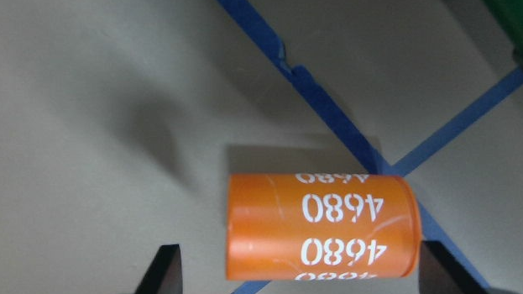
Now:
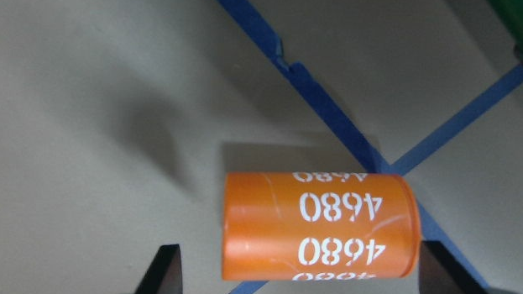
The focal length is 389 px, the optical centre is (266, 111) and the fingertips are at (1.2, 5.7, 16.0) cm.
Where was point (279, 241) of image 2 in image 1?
[282, 242]
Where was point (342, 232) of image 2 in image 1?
[344, 232]
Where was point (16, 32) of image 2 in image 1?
[25, 37]
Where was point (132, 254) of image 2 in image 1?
[136, 255]
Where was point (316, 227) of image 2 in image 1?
[319, 228]
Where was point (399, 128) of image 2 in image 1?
[399, 130]
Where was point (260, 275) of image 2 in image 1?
[263, 275]
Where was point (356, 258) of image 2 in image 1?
[358, 258]
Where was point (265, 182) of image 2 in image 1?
[268, 184]
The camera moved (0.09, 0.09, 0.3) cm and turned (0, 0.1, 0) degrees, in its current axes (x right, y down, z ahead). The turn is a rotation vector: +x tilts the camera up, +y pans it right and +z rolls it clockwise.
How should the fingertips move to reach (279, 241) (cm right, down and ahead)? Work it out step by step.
In image 1: (282, 242)
Lens distortion: small
With the camera's turn undone = (282, 242) rotated by (0, -0.1, 0) degrees = (281, 242)
Shift in x = 281 - 279 = 2 px, too small to triangulate
Estimated depth ≈ 15.4 cm
Right of the camera = (x - centre x) × depth / focal length = (279 - 266) × 15.4 / 389 = 0.5 cm
Down from the camera = (y - centre y) × depth / focal length = (241 - 111) × 15.4 / 389 = 5.1 cm
From the fingertips = (right, down, depth) - fingertips = (0.5, 5.1, 15.4) - (1.2, 5.7, 16.0) = (-0.7, -0.6, -0.6) cm
If I closed now, would that point be between the fingertips? yes
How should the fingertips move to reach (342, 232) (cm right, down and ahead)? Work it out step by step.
In image 1: (344, 232)
Lens distortion: small
With the camera's turn undone = (344, 232) rotated by (0, -0.1, 0) degrees = (343, 232)
Shift in x = 343 - 342 = 1 px, too small to triangulate
Estimated depth ≈ 15.5 cm
Right of the camera = (x - centre x) × depth / focal length = (342 - 266) × 15.5 / 389 = 3.0 cm
Down from the camera = (y - centre y) × depth / focal length = (232 - 111) × 15.5 / 389 = 4.8 cm
From the fingertips = (right, down, depth) - fingertips = (3.0, 4.8, 15.5) - (1.2, 5.7, 16.0) = (1.8, -0.9, -0.5) cm
If I closed now, would that point be between the fingertips? yes
